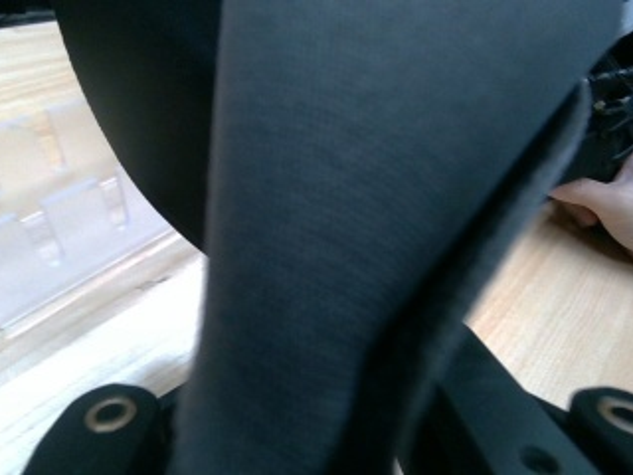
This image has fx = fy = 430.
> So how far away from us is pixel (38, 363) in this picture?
7.7 inches.
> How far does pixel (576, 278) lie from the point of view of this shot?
13.0 inches.
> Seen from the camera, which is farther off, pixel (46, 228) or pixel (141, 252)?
Pixel (141, 252).
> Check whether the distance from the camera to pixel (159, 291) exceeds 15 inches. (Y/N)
N.
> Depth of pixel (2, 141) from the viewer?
8.3 inches.
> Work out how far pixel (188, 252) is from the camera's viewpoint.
10.4 inches.
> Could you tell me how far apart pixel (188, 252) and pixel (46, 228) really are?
3.5 inches.
